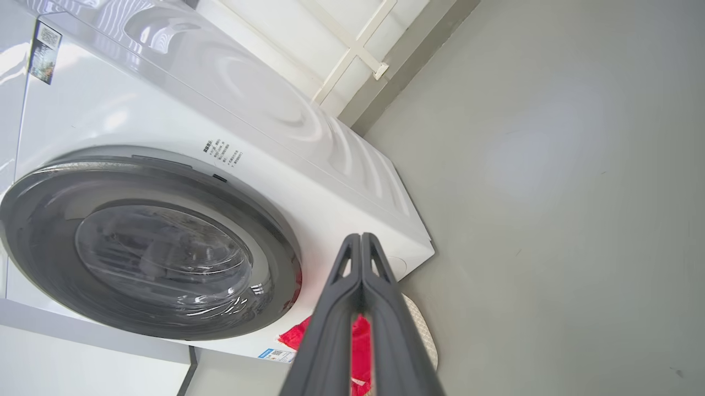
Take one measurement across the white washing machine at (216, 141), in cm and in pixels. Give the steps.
Actual span ≈ 75.1 cm
Opposite edges: (216, 28), (216, 349)
Span in pixels = 349 - 28 = 321 px
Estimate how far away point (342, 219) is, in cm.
48.7
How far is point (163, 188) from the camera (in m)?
0.358
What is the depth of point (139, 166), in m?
0.337
